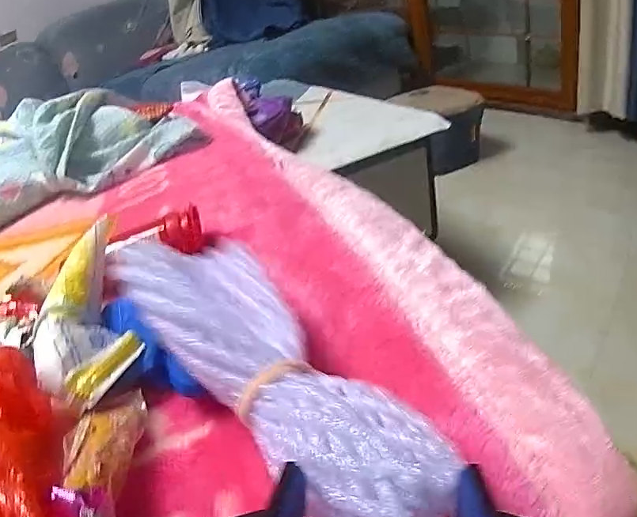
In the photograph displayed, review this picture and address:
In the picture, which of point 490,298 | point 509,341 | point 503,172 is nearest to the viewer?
point 509,341

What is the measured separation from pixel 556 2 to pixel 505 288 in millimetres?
1616

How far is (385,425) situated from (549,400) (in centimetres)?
6.8

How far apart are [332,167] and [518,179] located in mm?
991

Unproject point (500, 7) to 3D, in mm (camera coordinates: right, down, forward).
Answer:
(814, -1270, 2027)

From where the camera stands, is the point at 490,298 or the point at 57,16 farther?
the point at 57,16

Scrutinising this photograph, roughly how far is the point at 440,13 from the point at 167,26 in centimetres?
166.1

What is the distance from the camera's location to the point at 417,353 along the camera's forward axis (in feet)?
0.613

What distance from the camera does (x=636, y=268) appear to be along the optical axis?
104.2 cm

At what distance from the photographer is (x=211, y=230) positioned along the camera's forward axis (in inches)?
12.61

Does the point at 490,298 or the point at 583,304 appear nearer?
the point at 490,298

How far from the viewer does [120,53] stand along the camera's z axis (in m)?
2.607

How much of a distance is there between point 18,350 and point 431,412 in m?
0.181

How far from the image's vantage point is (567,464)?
13.0 cm

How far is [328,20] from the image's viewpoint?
2.052 m

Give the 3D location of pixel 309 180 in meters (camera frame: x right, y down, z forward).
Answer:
(-0.007, -0.057, 0.353)

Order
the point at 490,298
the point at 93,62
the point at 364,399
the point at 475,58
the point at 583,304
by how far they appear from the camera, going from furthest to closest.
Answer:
the point at 93,62 → the point at 475,58 → the point at 583,304 → the point at 490,298 → the point at 364,399

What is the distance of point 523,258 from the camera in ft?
3.771

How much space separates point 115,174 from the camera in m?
0.463

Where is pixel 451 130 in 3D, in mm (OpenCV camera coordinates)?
(417, -430, 1516)

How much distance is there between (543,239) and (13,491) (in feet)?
4.223

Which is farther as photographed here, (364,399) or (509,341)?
(509,341)

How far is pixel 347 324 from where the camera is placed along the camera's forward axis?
213 mm
